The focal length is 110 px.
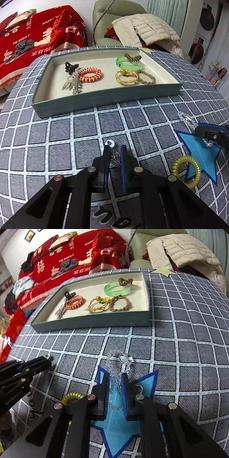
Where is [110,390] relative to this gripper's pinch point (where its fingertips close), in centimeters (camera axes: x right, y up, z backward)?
(-0.7, -1.9, -0.7)

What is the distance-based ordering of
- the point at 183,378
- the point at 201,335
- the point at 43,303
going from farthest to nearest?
1. the point at 43,303
2. the point at 201,335
3. the point at 183,378

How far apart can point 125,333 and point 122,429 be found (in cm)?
14.7

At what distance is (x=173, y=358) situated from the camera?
141 millimetres

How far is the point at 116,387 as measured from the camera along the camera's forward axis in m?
0.135

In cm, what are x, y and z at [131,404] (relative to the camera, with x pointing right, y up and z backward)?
(1.3, -4.5, -7.1)

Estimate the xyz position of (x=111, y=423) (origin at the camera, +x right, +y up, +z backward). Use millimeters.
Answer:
(-4, -99, -108)

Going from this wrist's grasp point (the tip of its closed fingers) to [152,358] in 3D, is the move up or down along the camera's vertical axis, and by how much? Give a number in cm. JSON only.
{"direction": "up", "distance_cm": 2.3}

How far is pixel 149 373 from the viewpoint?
137mm

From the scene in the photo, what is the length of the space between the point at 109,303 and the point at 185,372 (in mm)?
199

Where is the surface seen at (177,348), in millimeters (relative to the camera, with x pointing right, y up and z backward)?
(98, -6, -149)

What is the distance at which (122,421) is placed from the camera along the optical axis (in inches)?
4.23

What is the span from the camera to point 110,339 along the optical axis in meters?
0.183

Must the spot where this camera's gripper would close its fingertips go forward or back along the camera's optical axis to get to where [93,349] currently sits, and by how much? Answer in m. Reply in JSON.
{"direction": "forward", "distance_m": 0.051}

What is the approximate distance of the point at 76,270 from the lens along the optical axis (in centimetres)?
92.7

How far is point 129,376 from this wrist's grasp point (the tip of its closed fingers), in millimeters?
24

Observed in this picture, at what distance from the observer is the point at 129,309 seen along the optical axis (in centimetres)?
21.6

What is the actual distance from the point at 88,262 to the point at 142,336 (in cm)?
142.0

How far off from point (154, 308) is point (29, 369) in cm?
25.7

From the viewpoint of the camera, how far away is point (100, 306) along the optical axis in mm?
220

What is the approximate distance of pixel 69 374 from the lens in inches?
6.29

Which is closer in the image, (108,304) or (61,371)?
(61,371)

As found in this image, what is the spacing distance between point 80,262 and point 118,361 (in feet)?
5.018

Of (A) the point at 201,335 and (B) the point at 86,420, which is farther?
(A) the point at 201,335

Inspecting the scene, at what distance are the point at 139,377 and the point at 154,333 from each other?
0.258 feet

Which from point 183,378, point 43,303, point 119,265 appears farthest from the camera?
point 119,265

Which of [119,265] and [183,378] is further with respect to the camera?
[119,265]
